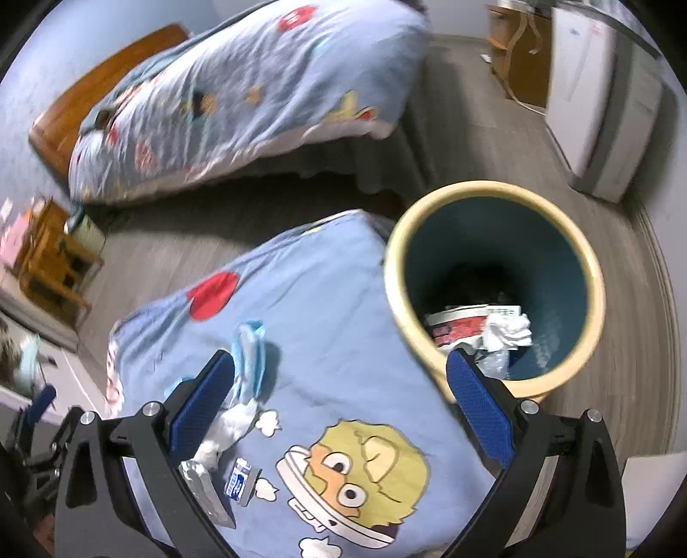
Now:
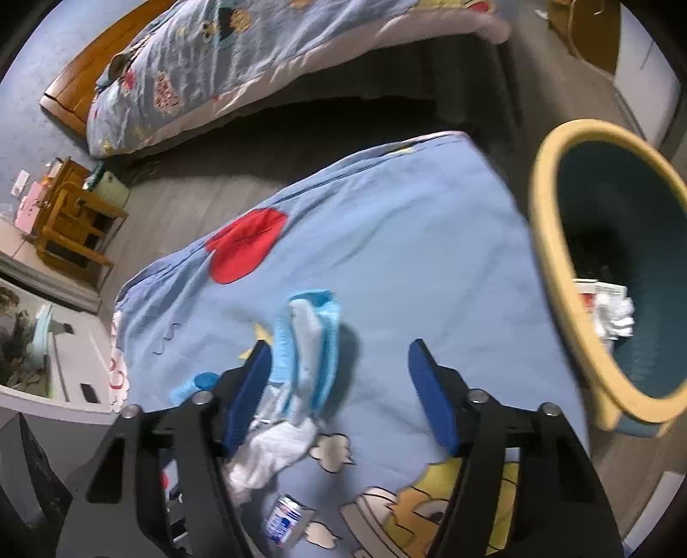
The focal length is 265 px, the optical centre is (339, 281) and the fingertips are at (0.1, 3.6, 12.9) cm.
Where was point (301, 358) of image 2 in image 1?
[245, 358]
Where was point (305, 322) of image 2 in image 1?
[246, 337]
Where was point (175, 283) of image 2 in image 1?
[164, 321]
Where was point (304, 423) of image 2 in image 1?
[250, 402]
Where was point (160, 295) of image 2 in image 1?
[153, 329]
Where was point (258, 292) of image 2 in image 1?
[222, 326]
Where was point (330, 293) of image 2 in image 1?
[261, 321]
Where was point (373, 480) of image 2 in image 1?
[295, 440]
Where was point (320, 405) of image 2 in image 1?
[257, 390]
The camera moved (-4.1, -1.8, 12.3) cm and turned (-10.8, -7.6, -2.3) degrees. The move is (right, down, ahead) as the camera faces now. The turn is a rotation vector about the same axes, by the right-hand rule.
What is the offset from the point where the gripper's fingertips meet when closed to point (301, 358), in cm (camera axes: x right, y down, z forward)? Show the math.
In image 1: (245, 358)
Lens distortion: too large to triangulate
Estimated depth ≈ 14.4 cm
Right of the camera ≈ -2.2 cm
Down from the camera ≈ 4.4 cm
Offset = (right, down, depth) - fingertips = (-2.2, 4.4, 14.4) - (0.1, 3.6, 12.9) = (-2.3, 0.8, 1.5) cm
Would the fingertips close on that exact spot? maybe
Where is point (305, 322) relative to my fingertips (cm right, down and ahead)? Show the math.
In image 1: (246, 337)
Lens distortion: too large to triangulate
Estimated depth ≈ 14.1 cm
Right of the camera = (x - centre x) × depth / focal length = (305 - 339) × 14.1 / 265 = -1.8 cm
Down from the camera = (y - centre y) × depth / focal length = (322 - 281) × 14.1 / 265 = 2.2 cm
Offset = (right, down, depth) - fingertips = (-1.8, 2.2, 14.1) - (0.1, 3.6, 12.9) = (-1.9, -1.4, 1.2) cm
Would the fingertips close on that exact spot? no
